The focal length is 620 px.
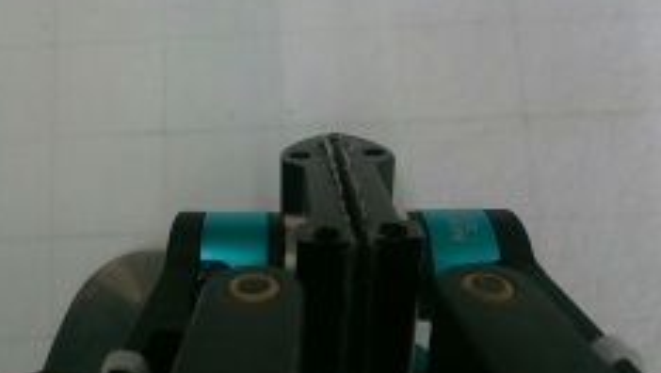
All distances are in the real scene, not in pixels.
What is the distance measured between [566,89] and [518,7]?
0.019 m

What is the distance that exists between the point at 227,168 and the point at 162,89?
21 millimetres

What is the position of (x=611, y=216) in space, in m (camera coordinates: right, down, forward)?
(0.053, 0.005, 0.122)

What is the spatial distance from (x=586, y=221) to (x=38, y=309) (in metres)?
0.106

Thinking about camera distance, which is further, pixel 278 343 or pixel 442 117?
pixel 442 117

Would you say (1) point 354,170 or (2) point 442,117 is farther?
(2) point 442,117

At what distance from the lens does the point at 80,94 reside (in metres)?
0.120

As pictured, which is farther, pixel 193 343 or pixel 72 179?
pixel 72 179

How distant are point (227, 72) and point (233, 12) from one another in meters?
0.013

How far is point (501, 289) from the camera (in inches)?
2.77

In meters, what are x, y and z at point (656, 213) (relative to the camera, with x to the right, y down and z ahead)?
(0.061, 0.005, 0.122)

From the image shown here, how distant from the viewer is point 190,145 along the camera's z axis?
120mm

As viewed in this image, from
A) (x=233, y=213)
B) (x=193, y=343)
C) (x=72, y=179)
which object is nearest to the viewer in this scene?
(x=193, y=343)

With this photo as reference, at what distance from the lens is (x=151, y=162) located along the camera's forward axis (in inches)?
4.68

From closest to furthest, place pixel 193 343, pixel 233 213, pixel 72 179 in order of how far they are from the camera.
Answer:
pixel 193 343 < pixel 233 213 < pixel 72 179

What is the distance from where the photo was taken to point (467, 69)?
0.406 feet

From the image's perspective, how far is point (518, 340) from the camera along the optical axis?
6.2 centimetres

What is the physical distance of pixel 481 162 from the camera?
0.122 m

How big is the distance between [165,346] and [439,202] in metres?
0.067

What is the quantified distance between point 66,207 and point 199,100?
0.111 ft

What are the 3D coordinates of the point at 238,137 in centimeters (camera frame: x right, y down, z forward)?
(-1.8, -1.0, 12.0)

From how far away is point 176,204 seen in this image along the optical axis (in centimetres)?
11.8

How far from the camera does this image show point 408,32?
12.4 cm
